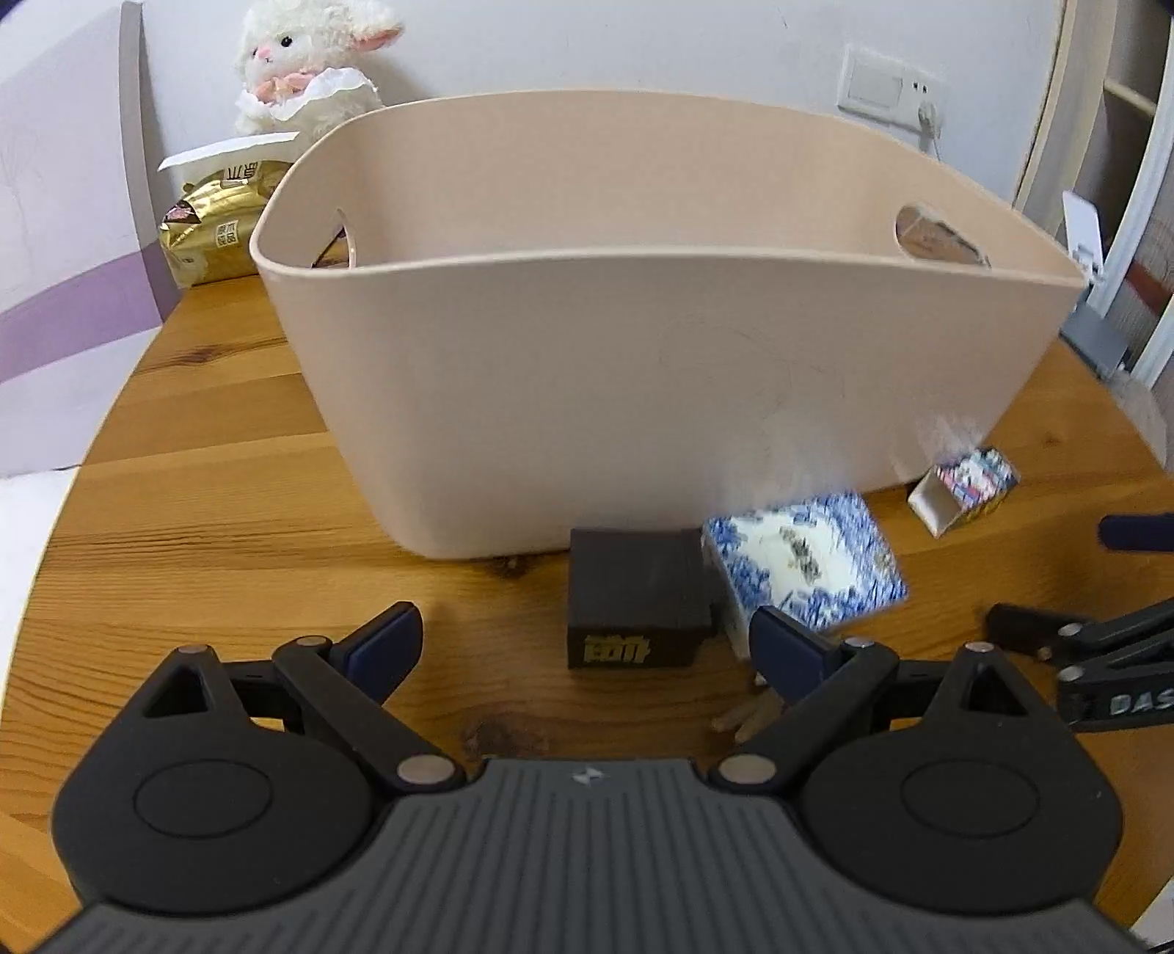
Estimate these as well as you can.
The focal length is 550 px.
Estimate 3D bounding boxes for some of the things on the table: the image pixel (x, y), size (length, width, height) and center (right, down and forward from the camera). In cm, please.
1. black box: [636, 599], [3.8, 3.2, 3.1], [1.4, 4.0, 15.9] cm

